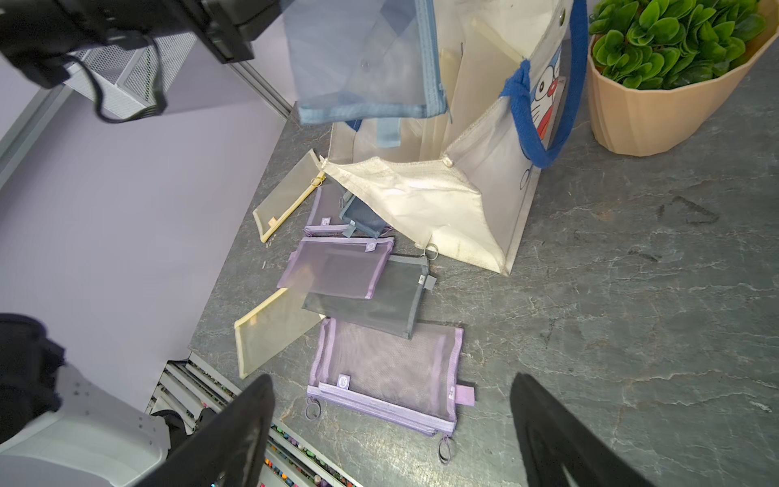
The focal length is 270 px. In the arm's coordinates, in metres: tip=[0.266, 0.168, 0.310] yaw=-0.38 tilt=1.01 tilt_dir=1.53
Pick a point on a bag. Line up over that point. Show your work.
Bag: at (455, 201)
Spot straight below the gripper: (506, 387)
Offset right in the image ≈ -0.002 m
Offset up in the image ≈ 0.156 m
Image right, in the arm's axes = (cos(yaw), sin(yaw)) = (cos(-0.38), sin(-0.38)) = (0.929, -0.371)
Image up, in the arm's axes = (-sin(yaw), cos(yaw)) = (0.371, 0.929)
Move = offset right × image right + offset up × image up = -0.002 × (0.929, -0.371) + 0.156 × (0.371, 0.929) = (0.056, 0.146) m
New position = tip + move = (0.266, 0.168) + (0.056, 0.146) = (0.322, 0.314) m
Distance to move = √(0.056² + 0.146²) = 0.156 m
Already lined up (within 0.02 m)? 0.156 ≥ 0.02, so no
